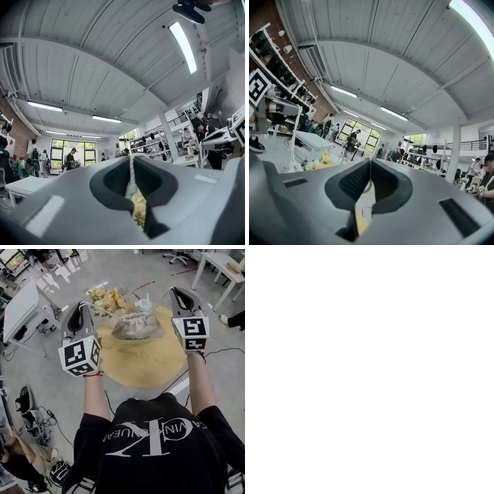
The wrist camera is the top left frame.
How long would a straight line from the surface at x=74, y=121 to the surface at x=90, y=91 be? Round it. 7 feet
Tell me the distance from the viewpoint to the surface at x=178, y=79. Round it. 6 feet
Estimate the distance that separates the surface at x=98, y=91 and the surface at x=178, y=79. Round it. 8 feet
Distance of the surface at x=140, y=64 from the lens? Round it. 4 feet
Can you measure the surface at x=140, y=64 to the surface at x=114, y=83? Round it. 3 feet
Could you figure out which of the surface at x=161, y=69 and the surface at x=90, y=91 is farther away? the surface at x=90, y=91
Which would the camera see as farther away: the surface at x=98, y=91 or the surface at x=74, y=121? the surface at x=74, y=121
